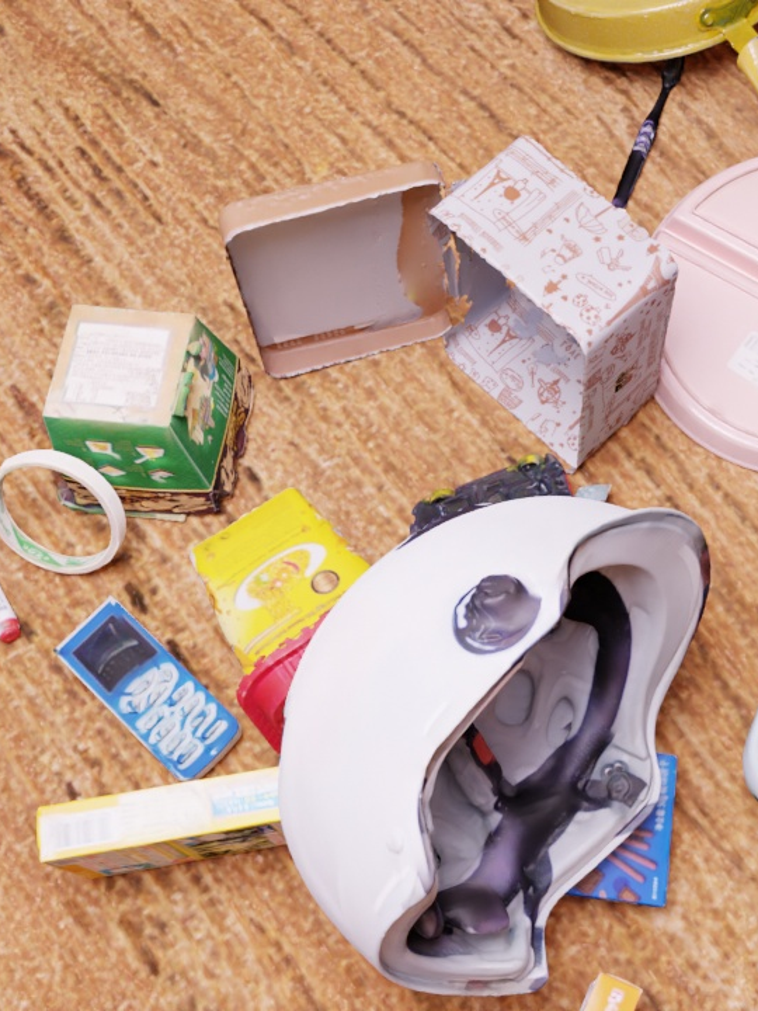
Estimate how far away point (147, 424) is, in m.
0.756
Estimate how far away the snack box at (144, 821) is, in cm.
71.9
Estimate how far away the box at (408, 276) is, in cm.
78.9
